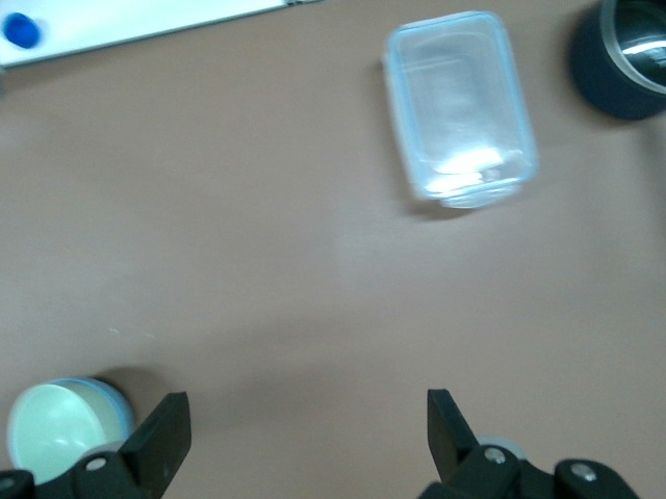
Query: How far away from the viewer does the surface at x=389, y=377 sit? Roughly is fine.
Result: ~506mm.
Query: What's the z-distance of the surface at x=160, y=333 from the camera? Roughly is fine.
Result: ~518mm.
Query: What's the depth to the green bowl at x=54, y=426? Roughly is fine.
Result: ~457mm.
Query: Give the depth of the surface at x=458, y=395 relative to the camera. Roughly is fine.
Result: ~501mm.
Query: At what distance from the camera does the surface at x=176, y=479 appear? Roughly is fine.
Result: ~511mm.
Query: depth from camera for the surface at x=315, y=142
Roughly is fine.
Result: ~519mm.
